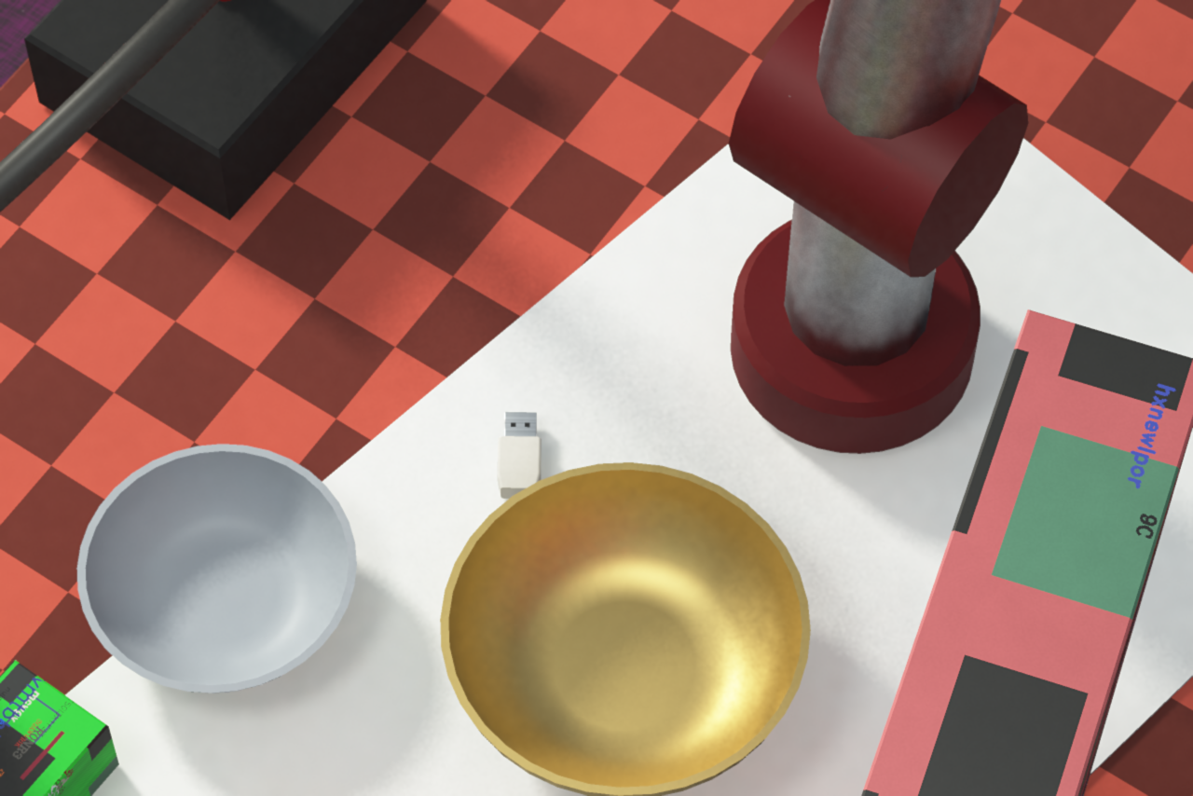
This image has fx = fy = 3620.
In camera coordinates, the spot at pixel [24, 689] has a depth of 4.1 ft.
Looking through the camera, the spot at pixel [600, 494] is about 4.3 ft away.
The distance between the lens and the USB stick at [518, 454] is 4.4 ft.
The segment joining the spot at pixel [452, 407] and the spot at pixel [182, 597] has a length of 0.4 ft.
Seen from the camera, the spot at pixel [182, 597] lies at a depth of 4.3 ft.
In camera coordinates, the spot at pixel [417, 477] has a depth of 4.4 ft.
